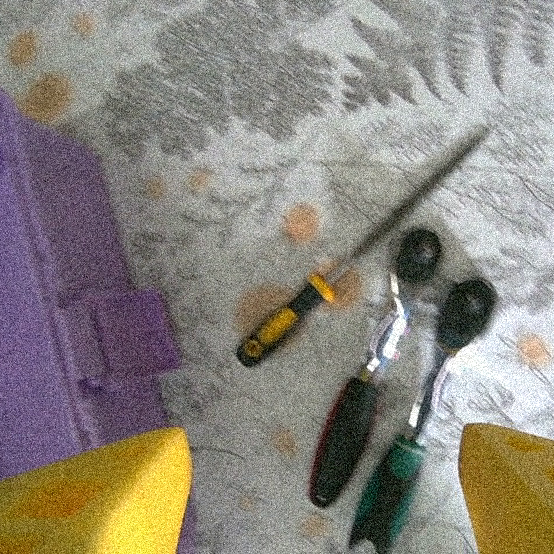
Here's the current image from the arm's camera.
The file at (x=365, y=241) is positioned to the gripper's right.
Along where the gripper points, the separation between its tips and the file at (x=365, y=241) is 15 cm.
